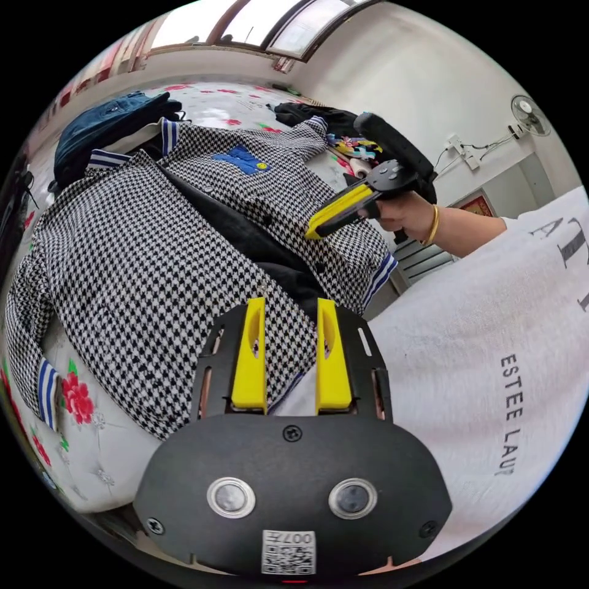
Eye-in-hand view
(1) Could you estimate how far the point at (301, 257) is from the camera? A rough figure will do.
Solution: approximately 9 inches
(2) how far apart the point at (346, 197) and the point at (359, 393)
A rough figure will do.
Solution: approximately 8 inches
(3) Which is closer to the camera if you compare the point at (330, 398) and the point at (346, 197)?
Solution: the point at (330, 398)
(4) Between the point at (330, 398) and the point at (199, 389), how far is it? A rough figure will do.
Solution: approximately 2 inches
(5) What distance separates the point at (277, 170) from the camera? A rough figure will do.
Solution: approximately 11 inches
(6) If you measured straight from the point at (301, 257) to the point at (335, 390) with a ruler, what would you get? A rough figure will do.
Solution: approximately 8 inches
